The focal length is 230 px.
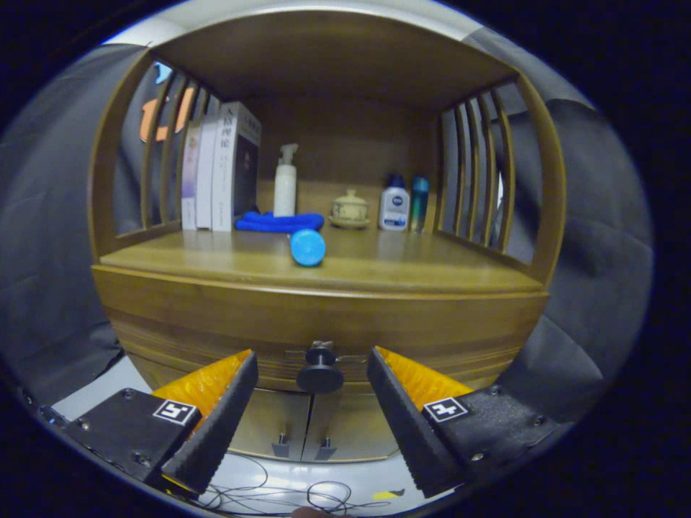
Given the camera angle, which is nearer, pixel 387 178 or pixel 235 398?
pixel 235 398

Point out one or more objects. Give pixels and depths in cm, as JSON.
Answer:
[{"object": "blue cloth", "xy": [280, 222], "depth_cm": 45.2}]

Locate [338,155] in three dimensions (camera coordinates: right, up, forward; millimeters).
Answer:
(-9, 312, 552)

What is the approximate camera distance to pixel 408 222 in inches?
23.87

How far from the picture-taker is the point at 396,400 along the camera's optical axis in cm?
9.0

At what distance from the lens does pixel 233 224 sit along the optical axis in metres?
0.41

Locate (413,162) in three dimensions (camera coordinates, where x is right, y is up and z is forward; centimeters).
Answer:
(19.7, 30.1, 57.1)

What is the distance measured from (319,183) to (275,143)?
0.18m

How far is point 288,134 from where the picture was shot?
52.0 centimetres

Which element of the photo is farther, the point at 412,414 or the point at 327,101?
the point at 327,101

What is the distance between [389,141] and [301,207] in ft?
1.06

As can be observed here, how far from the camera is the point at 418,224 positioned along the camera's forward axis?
596 mm

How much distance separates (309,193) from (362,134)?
24.1cm

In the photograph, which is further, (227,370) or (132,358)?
(132,358)

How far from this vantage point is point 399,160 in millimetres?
568

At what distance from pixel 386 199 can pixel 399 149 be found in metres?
0.18

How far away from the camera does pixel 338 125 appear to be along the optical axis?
523 mm

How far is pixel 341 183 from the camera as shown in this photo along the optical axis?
0.58 m
